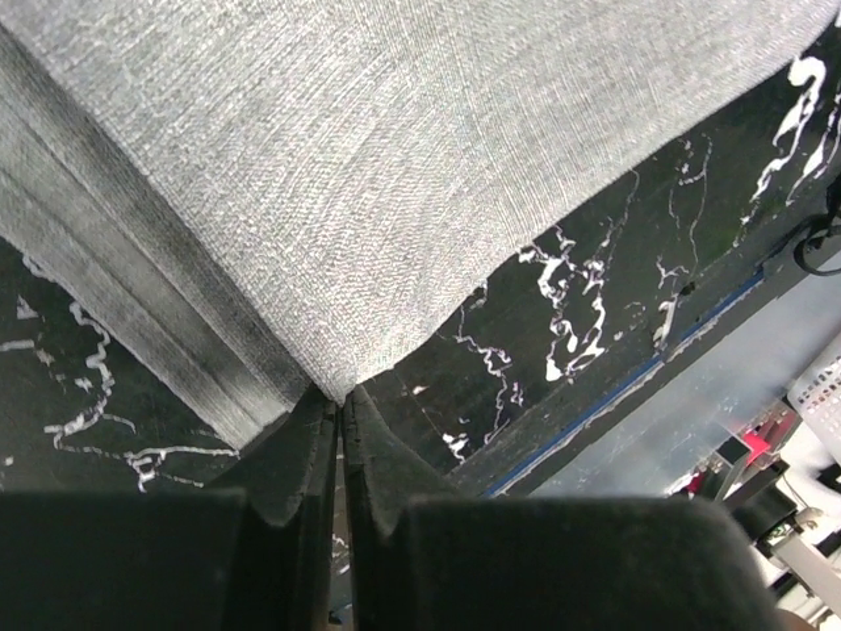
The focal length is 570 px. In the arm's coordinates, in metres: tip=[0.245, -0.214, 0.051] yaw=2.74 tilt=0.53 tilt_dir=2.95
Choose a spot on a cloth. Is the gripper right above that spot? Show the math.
Cloth: at (270, 167)
Spot straight below the gripper: (326, 372)
Offset right in the picture ≈ -0.003 m
Offset up in the picture ≈ 0.052 m
Picture right, in the arm's axes = (cos(yaw), sin(yaw)) = (cos(2.74), sin(2.74)) = (-0.920, 0.391)
Picture up, in the arm's axes = (-sin(yaw), cos(yaw)) = (-0.391, -0.920)
Move = offset right * picture right + offset up * picture up = -0.003 * (-0.920, 0.391) + 0.052 * (-0.391, -0.920) = (-0.018, -0.049) m
New position = tip + move = (0.245, -0.214) + (-0.018, -0.049) = (0.227, -0.263) m
Distance to move = sqrt((-0.018)^2 + (-0.049)^2) = 0.052 m
Lined up (within 0.02 m)? 0.052 >= 0.02, so no
